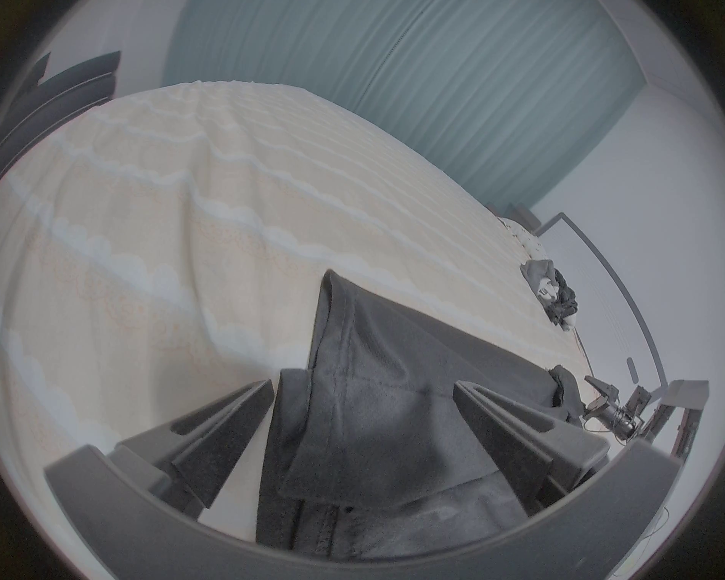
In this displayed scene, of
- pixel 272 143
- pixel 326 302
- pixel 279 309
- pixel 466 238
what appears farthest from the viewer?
pixel 466 238

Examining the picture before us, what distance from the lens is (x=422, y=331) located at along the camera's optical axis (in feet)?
0.471

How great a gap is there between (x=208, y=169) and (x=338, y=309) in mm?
157

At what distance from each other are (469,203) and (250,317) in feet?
3.235

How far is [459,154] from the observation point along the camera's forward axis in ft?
3.917

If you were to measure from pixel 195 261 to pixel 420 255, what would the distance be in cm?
20.9

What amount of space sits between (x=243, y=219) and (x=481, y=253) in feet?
1.436

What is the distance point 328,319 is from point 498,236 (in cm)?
88.0

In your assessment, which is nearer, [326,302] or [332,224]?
[326,302]

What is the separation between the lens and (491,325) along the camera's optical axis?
0.744ft

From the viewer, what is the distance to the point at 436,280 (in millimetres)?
210

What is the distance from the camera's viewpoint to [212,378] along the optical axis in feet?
0.211

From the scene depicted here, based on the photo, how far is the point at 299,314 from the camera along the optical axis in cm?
10.3

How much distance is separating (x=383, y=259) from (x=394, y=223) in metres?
0.080

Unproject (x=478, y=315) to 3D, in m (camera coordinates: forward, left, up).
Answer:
(0.222, -0.143, -0.032)

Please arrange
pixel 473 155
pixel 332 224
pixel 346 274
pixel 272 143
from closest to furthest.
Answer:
1. pixel 346 274
2. pixel 332 224
3. pixel 272 143
4. pixel 473 155

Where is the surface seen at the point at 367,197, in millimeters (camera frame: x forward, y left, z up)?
(234, -7, 116)

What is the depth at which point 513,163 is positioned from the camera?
116.5cm

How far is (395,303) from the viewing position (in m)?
0.151

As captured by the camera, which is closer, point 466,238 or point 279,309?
point 279,309

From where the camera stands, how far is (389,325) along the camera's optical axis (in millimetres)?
129

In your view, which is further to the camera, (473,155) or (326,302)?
(473,155)

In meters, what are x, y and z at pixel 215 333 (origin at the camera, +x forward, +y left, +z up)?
(0.074, 0.065, -0.019)
